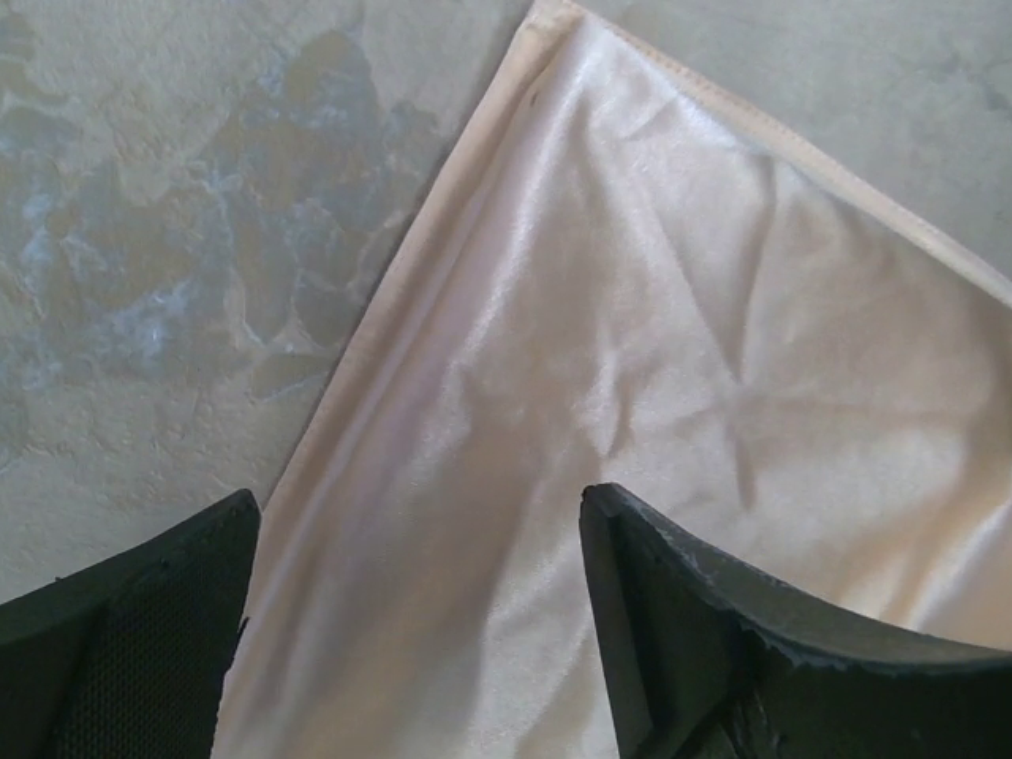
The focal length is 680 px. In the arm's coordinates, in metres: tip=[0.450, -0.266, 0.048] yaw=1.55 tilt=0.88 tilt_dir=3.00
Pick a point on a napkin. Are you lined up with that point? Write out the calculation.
Napkin: pixel (671, 348)
Going straight down, the gripper lands at: (418, 485)
Error right in the image: about 0.071 m
Error up in the image: about 0.037 m
Image right, in the arm's axes = (cos(yaw), sin(yaw)) = (cos(1.55), sin(1.55)) = (0.021, 1.000)
Image up, in the arm's axes = (-sin(yaw), cos(yaw)) = (-1.000, 0.021)
Move = error right * image right + error up * image up = 0.071 * (0.021, 1.000) + 0.037 * (-1.000, 0.021) = (-0.036, 0.072) m
New position = tip + move = (0.450, -0.266) + (-0.036, 0.072) = (0.414, -0.194) m
Length of the move = sqrt((-0.036)^2 + 0.072^2) = 0.080 m
Lined up (within 0.02 m)? 0.080 >= 0.02, so no
